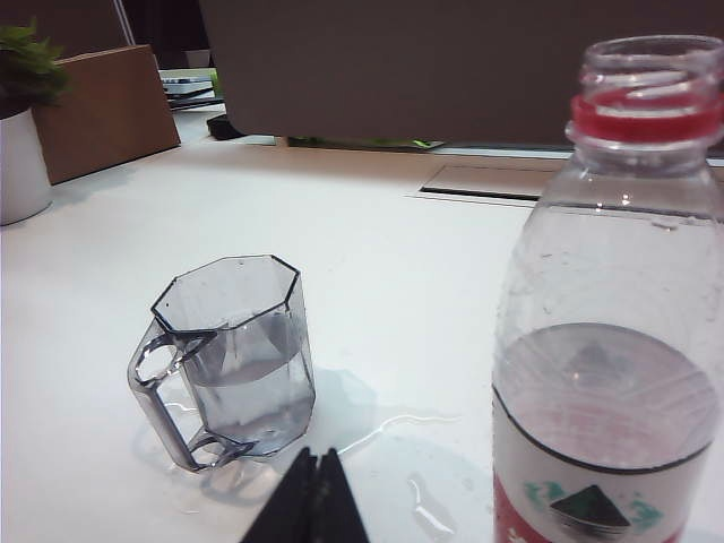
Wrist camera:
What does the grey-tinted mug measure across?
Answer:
0.097 metres
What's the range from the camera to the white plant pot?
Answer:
0.725 metres
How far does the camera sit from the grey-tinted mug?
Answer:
0.257 metres
